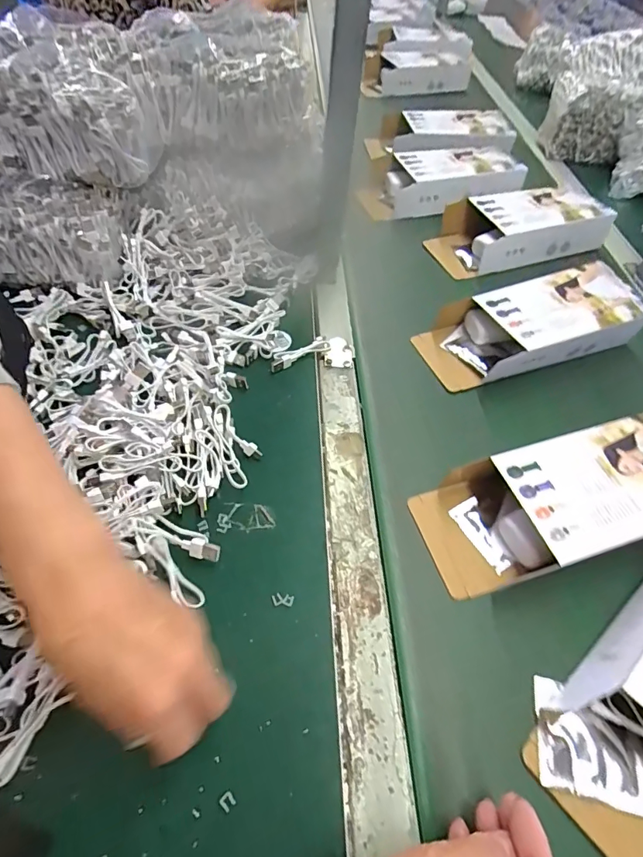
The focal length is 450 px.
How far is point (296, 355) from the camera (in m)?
0.485
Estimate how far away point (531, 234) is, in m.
0.621
